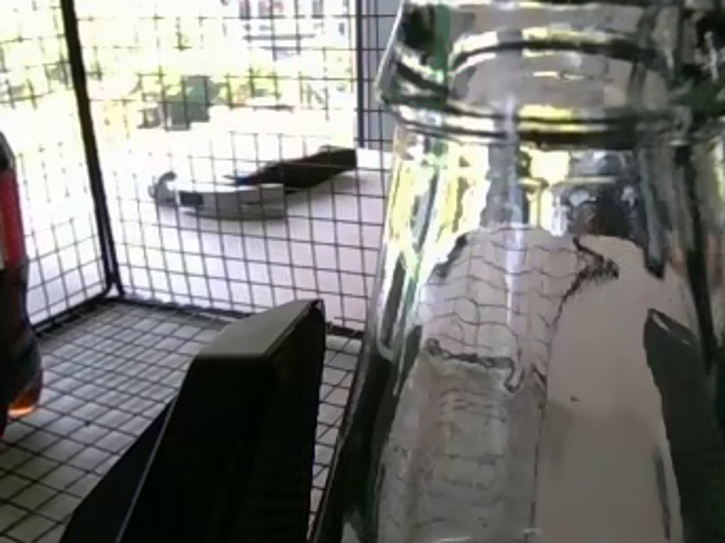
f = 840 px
Work out how far the spot at pixel x=203, y=463 is from the camera's viewpoint. Measure in inches. Round it. Return JSON. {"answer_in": 3}
Work out how far the spot at pixel x=250, y=206 is from the camera's viewpoint. Measure in inches. Round it. Return JSON. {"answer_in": 24}
Work out how far the spot at pixel x=396, y=170 is from the camera's viewpoint. Measure in inches. Round it. Return JSON. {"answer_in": 3}
